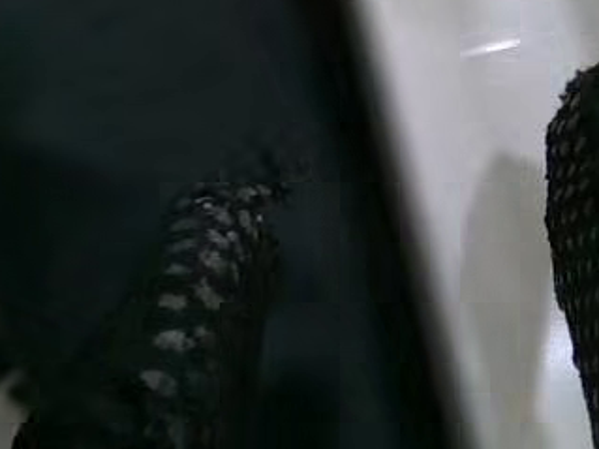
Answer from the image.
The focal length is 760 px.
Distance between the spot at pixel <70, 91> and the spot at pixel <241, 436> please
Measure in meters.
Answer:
About 0.119 m.
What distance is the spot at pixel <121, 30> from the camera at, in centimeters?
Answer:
About 17.7 cm from the camera.
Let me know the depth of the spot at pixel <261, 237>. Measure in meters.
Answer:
I'd estimate 0.091 m.
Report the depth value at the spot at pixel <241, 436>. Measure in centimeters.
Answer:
About 7.8 cm from the camera.
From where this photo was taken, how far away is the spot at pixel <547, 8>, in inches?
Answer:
Its depth is about 6.4 in.
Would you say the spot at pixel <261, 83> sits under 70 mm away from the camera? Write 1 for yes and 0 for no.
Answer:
0
